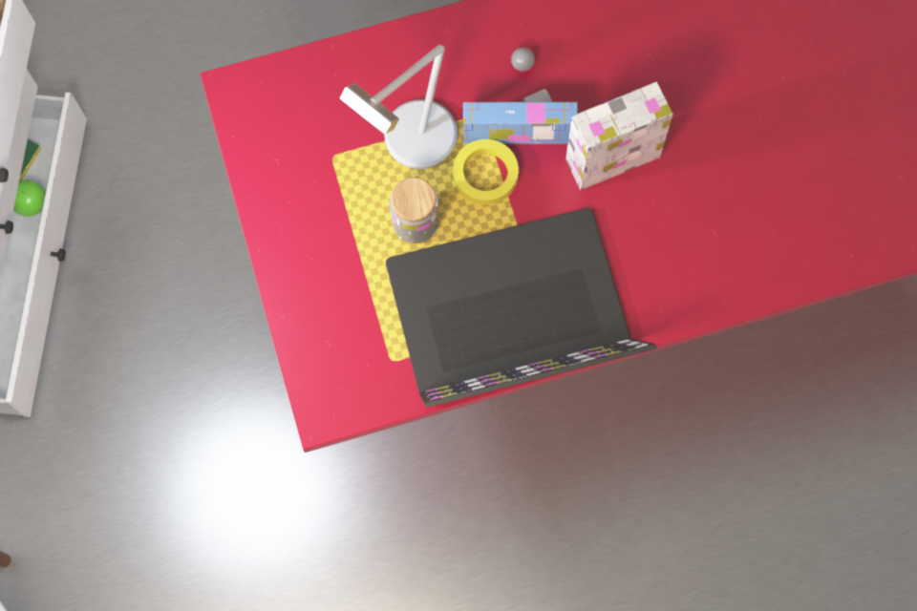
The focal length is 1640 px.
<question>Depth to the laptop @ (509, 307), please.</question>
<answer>I'd say 2.67 metres.</answer>
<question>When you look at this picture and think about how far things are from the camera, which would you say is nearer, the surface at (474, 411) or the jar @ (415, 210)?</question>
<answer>The jar @ (415, 210) is the nearer one.</answer>
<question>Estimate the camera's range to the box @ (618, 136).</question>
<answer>Somewhere near 2.56 metres.</answer>
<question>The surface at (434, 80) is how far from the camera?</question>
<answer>2.61 metres from the camera.</answer>
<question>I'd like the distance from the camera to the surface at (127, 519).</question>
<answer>Maybe 3.34 metres.</answer>
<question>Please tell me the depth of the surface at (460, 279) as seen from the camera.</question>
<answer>About 2.68 metres.</answer>
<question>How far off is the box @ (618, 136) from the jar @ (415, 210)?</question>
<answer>Roughly 0.34 metres.</answer>
